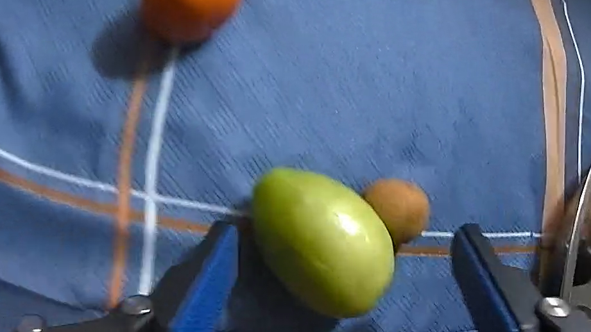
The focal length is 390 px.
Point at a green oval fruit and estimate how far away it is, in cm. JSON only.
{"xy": [323, 241], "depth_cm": 10.8}
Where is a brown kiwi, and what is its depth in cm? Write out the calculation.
Position in the image: (399, 207)
Edges: (384, 179), (419, 235)
Apparent span = sqrt((419 - 384)**2 + (235 - 179)**2) = 66 px
Physical span ~ 2.5 cm
Depth = focal length * physical span / apparent span = 390 * 2.5 / 66 = 14.8 cm
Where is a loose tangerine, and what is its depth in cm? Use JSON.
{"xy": [192, 2], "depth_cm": 11.6}
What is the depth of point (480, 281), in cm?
9.2
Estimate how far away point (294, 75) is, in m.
0.154
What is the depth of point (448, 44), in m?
0.192
